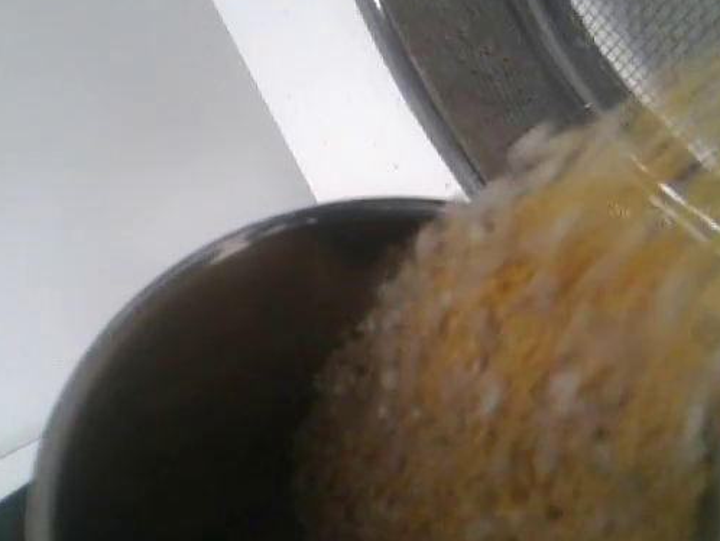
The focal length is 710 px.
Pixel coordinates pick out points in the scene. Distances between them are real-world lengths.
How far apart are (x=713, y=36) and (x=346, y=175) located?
0.926 feet

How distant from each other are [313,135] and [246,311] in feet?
1.13

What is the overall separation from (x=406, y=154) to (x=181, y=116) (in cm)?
62.8

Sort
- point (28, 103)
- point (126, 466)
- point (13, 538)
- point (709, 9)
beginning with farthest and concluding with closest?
point (28, 103)
point (709, 9)
point (126, 466)
point (13, 538)

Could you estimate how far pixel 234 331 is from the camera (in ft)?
0.33

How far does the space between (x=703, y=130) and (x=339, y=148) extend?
0.876ft

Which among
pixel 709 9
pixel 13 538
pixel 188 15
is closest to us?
pixel 13 538

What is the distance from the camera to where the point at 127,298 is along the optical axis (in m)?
0.86

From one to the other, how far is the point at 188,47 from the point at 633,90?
81.2 centimetres

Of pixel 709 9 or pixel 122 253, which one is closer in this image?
pixel 709 9

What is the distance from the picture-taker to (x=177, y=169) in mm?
884

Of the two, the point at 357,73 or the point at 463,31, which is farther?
the point at 357,73

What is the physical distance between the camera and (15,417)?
815 mm

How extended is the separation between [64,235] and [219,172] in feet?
0.63

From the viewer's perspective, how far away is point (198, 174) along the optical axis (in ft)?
2.93

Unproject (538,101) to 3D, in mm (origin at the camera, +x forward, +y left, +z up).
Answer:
(167, -42, 40)

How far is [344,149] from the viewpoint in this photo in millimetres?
395

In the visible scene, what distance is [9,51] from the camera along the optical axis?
2.691 ft

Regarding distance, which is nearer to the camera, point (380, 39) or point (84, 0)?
point (380, 39)

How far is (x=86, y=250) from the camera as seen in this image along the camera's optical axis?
0.85 metres

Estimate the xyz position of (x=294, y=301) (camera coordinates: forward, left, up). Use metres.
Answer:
(0.104, 0.010, -0.005)

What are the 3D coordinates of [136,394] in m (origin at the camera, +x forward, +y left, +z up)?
(0.092, 0.028, -0.016)

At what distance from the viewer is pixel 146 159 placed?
2.862ft
